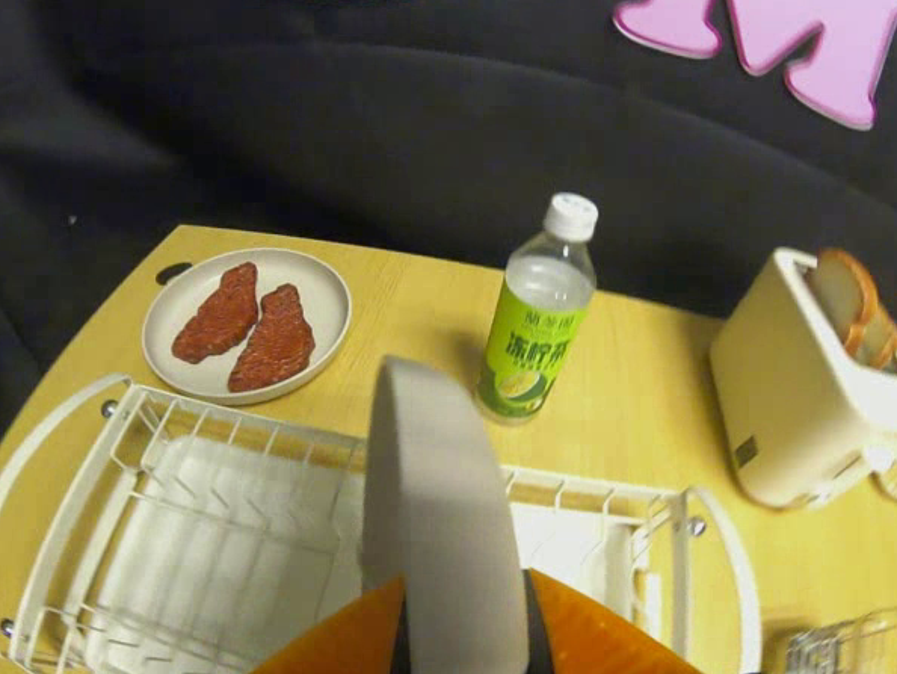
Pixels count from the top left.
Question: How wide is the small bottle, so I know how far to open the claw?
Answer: 5.5 cm

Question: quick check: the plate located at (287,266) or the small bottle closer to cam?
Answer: The small bottle

